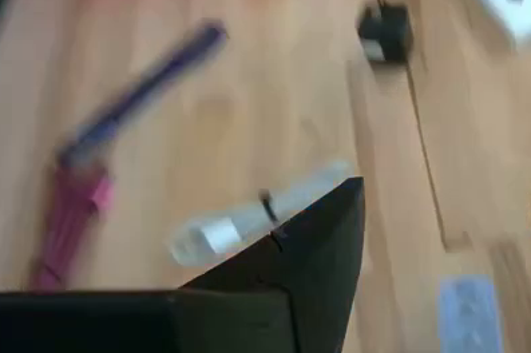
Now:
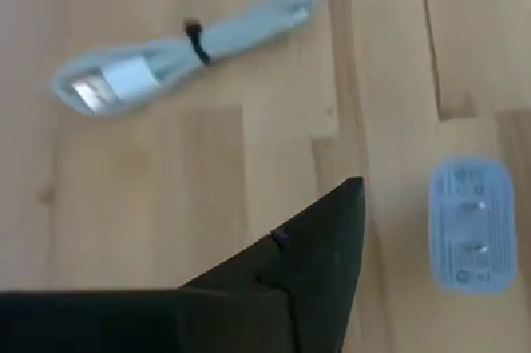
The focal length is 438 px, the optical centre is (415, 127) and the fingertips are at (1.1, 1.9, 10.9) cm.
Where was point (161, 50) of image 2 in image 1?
[242, 214]
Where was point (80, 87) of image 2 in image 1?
[187, 243]
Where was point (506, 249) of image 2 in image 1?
[495, 341]
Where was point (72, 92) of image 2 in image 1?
[181, 247]
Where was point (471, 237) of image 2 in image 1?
[469, 333]
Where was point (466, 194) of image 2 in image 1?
[463, 302]
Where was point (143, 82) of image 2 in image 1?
[231, 239]
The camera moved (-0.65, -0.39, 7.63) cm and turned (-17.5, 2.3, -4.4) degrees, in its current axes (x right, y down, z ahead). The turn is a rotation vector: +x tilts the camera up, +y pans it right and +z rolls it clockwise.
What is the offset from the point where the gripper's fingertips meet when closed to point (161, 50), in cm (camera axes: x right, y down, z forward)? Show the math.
In image 1: (242, 214)
Lens distortion: small
Without the rotation = (242, 214) rotated by (17.5, -2.3, 4.4) degrees = (222, 65)
Parallax in x = 222 - 161 = 61 px
Pixels from centre = 222 - 415 = -193 px
Depth = (focal length × move right - pixels from centre × move ahead) / parallax = (438 × (-0.65) - (-193) × 7.63) / 61 = (-284.7 - (-1472.59)) / 61 = 1187.89 / 61 = 19.5 cm
Right of the camera = (x - centre x) × depth / focal length = (161 - 415) × 19.5 / 438 = -11.3 cm
Down from the camera = (y - centre y) × depth / focal length = (50 - 127) × 19.5 / 438 = -3.4 cm
From the fingertips = (right, down, depth) - fingertips = (-11.3, -3.4, 19.5) - (1.1, 1.9, 10.9) = (-12.4, -5.3, 8.6) cm
Between the fingers? no
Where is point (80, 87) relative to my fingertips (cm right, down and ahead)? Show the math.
In image 1: (187, 243)
Lens distortion: small
Without the rotation = (187, 243) rotated by (17.5, -2.3, 4.4) degrees = (168, 89)
Parallax in x = 168 - 80 = 88 px
Pixels from centre = 168 - 415 = -247 px
Depth = (focal length × move right - pixels from centre × move ahead) / parallax = (438 × (-0.65) - (-247) × 7.63) / 88 = (-284.7 - (-1884.61)) / 88 = 1599.91 / 88 = 18.2 cm
Right of the camera ≈ -14.1 cm
Down from the camera ≈ -1.7 cm
From the fingertips = (right, down, depth) - fingertips = (-14.1, -1.7, 18.2) - (1.1, 1.9, 10.9) = (-15.2, -3.6, 7.3) cm
Between the fingers? no
